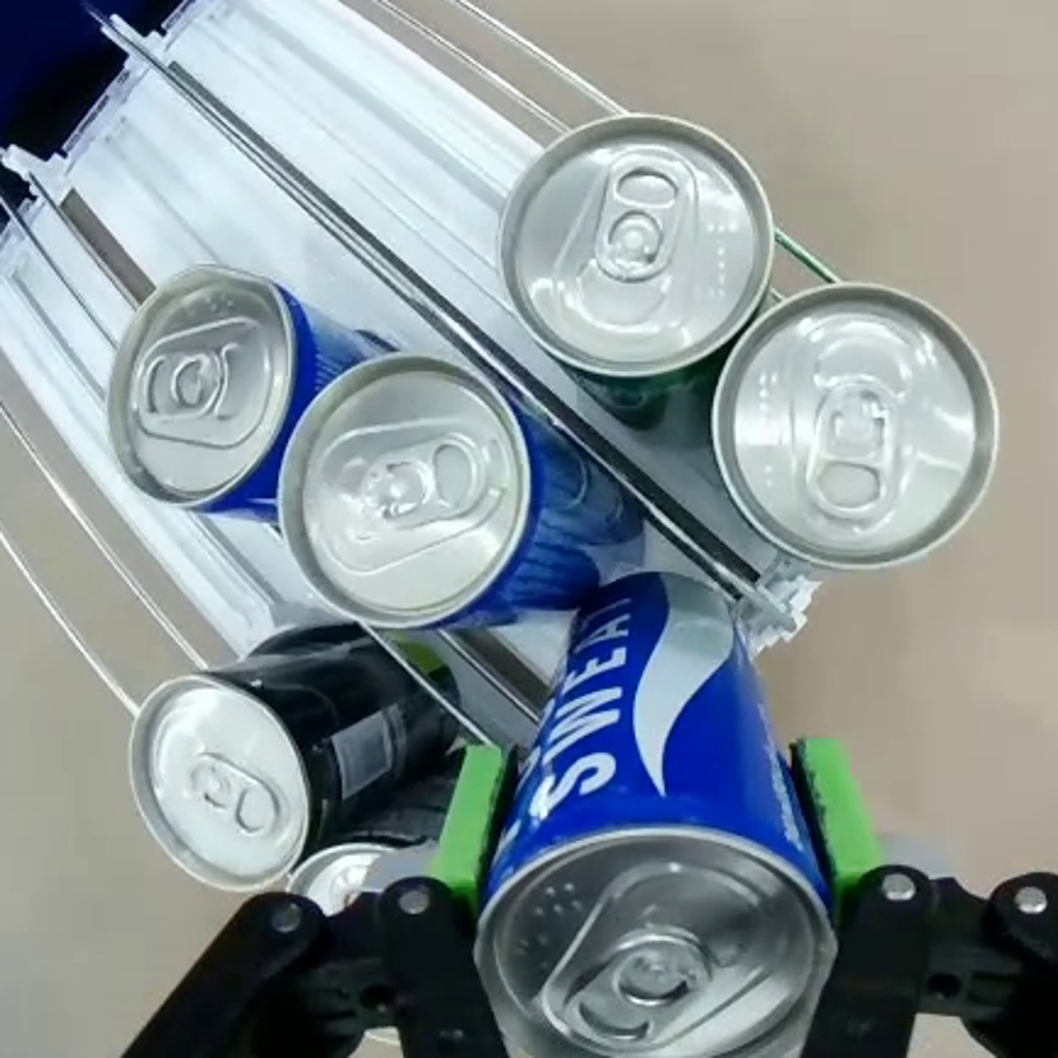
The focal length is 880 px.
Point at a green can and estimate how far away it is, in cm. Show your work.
Location: (636, 240)
Opposite edges: (507, 209), (752, 314)
Span in pixels = √((752 - 507)² + (314 - 209)²) = 267 px
True span ≈ 5.1 cm
Distance = focal length · true span / span in pixels = 880 · 5.1 / 267 = 16.8 cm
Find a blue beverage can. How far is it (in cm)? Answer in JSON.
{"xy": [223, 362], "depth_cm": 16.7}
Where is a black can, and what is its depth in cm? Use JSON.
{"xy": [260, 753], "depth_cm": 17.9}
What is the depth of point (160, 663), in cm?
31.3
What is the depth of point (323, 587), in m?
0.162
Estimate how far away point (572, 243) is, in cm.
16.0
